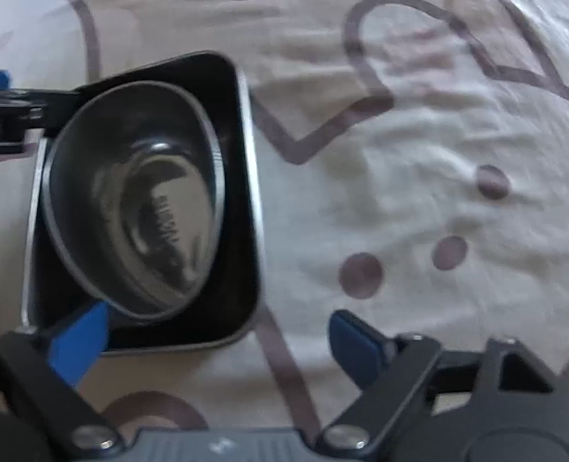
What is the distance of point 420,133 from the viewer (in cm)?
21.6

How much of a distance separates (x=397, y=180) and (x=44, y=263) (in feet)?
0.570

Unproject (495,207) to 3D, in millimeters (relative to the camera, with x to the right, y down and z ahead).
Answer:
(108, -11, 198)

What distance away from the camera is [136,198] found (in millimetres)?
178

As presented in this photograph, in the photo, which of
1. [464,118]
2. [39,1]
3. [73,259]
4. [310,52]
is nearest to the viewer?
[73,259]

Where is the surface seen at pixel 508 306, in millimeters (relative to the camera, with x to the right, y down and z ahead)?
(108, 36, 181)

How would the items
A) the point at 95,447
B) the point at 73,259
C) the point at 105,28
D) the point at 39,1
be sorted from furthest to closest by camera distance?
the point at 39,1, the point at 105,28, the point at 73,259, the point at 95,447

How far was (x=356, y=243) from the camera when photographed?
0.201m

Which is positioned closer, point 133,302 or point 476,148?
point 133,302

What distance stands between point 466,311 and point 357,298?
53 millimetres

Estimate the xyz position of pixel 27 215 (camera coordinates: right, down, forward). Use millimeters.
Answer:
(-160, -9, 233)

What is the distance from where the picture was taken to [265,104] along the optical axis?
23.6 cm

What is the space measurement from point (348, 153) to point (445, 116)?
0.061 meters

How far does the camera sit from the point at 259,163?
224 mm

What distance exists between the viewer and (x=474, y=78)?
0.225m

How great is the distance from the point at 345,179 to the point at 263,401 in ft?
0.374

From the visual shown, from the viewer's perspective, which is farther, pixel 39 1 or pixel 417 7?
pixel 39 1

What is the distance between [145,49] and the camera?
0.269 m

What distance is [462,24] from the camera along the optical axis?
24.1 centimetres

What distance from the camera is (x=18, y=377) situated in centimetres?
6.4

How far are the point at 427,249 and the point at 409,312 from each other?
1.22 inches

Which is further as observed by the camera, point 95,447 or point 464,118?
point 464,118

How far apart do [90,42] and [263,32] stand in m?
0.139
